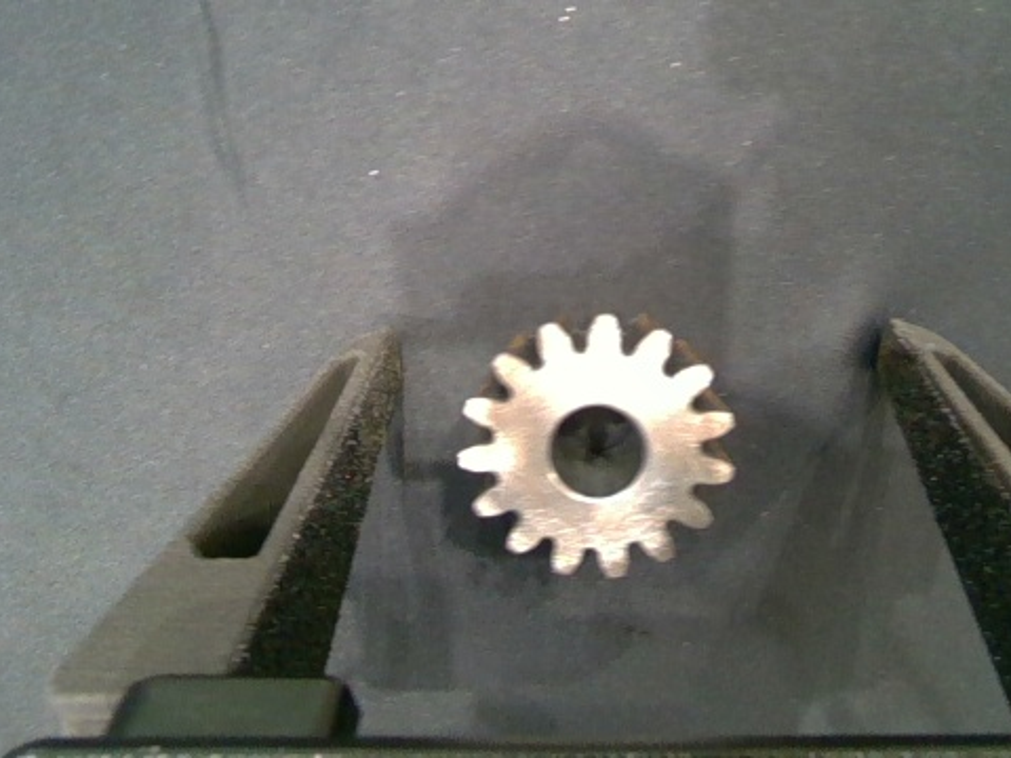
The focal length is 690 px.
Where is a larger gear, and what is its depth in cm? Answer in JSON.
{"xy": [595, 380], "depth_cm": 10.1}
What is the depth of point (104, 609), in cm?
14.0
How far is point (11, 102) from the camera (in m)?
0.12
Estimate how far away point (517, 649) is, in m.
0.14
